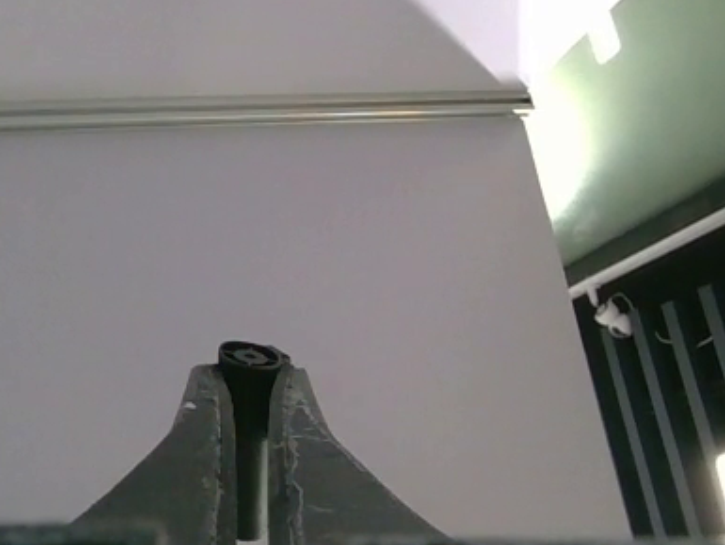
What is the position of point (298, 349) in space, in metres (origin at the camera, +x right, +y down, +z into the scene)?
(-0.078, 0.091, 0.952)

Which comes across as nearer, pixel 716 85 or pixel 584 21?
pixel 584 21

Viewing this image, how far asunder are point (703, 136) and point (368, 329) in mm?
1407

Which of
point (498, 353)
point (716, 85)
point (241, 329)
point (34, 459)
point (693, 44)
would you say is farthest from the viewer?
point (716, 85)

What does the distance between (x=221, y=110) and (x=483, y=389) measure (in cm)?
46.9

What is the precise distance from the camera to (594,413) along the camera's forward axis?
1.05 meters

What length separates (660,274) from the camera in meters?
2.58

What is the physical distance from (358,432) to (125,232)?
1.175ft

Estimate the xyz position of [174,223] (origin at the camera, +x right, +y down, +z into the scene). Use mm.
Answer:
(-226, -58, 948)

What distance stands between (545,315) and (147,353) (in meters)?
0.51

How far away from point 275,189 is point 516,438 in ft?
1.39

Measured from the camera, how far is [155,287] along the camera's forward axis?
0.92 m

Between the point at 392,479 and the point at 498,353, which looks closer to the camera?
the point at 392,479

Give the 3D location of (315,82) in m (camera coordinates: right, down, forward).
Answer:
(-0.060, -0.232, 0.992)

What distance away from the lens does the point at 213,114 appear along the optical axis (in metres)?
0.99

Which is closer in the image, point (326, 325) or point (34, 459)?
point (34, 459)

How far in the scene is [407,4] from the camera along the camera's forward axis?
2.874 ft

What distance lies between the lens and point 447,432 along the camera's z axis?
98.0 cm

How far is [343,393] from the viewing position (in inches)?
37.56

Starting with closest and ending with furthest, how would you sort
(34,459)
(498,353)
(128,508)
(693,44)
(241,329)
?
(128,508)
(34,459)
(241,329)
(498,353)
(693,44)

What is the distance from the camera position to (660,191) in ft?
7.78

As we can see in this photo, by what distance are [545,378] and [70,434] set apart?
1.898ft

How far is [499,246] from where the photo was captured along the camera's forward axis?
1.08 m
